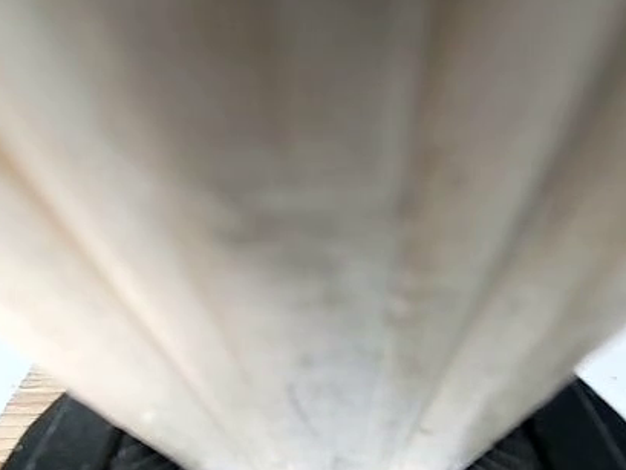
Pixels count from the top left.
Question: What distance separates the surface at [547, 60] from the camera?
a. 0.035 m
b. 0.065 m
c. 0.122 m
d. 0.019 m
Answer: a.

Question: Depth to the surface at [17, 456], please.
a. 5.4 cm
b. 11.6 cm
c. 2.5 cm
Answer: a.

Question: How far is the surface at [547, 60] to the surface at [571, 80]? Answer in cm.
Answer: 0.3 cm

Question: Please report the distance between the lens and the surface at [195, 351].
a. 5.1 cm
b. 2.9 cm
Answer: a.

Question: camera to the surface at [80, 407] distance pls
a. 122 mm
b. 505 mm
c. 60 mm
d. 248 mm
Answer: c.

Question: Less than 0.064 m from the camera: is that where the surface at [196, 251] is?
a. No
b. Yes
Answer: b.

